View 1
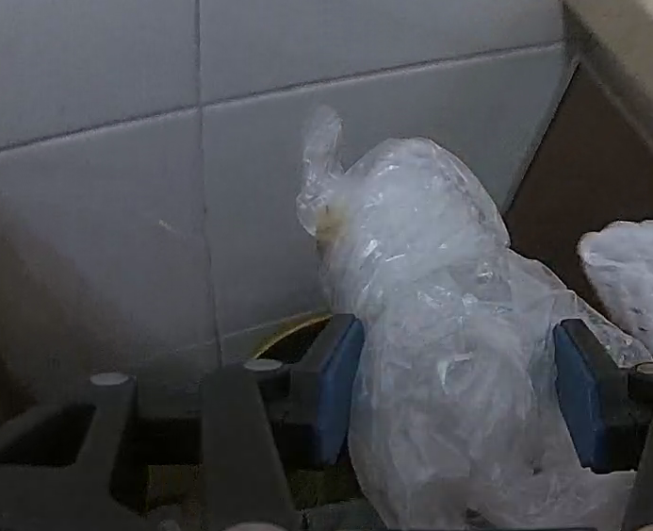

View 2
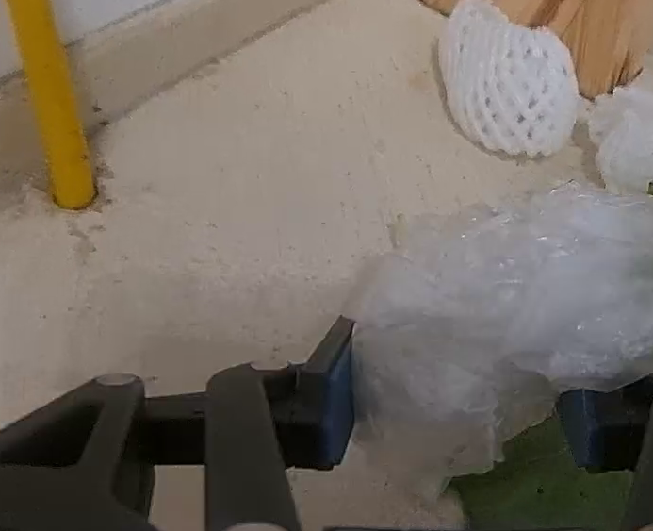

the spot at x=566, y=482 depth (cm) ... 21.4
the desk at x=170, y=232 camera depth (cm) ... 28.8
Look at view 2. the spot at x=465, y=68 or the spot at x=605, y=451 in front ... spot at x=605, y=451
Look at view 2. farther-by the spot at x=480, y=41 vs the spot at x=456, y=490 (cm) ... 11.7
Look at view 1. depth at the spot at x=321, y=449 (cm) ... 10.6
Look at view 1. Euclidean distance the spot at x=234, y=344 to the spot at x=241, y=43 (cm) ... 28.9
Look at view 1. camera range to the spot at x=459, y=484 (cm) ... 12.5
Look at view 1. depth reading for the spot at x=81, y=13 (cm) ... 25.7
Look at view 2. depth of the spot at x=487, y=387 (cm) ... 11.1
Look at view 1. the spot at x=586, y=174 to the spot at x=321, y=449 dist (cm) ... 35.7
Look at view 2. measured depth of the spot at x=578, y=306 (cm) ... 11.2
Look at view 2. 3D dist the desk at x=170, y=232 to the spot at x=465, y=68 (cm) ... 17.1
